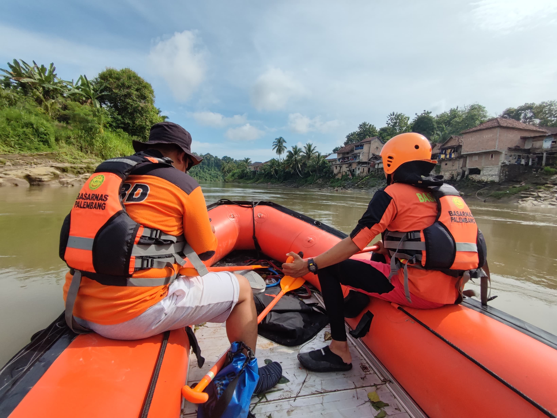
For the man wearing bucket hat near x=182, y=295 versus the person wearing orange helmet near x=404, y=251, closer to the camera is the man wearing bucket hat.
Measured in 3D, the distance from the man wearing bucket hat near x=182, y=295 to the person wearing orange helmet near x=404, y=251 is 110 centimetres.
